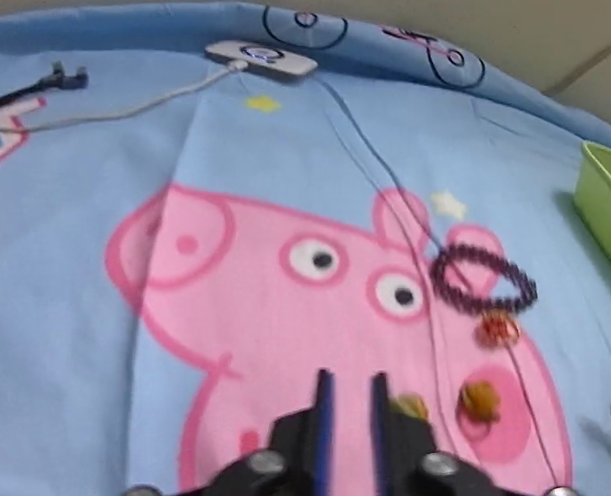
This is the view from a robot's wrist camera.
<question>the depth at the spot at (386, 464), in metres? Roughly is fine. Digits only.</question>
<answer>0.07</answer>
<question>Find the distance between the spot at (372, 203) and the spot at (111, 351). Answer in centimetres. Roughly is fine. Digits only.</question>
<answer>16</answer>
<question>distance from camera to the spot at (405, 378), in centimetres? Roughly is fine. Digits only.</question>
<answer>16</answer>
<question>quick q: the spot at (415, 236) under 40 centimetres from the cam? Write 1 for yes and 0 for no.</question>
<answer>1</answer>
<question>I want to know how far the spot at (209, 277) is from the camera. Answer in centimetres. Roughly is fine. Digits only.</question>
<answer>17</answer>
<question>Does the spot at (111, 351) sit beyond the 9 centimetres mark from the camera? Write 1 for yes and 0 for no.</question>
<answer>1</answer>
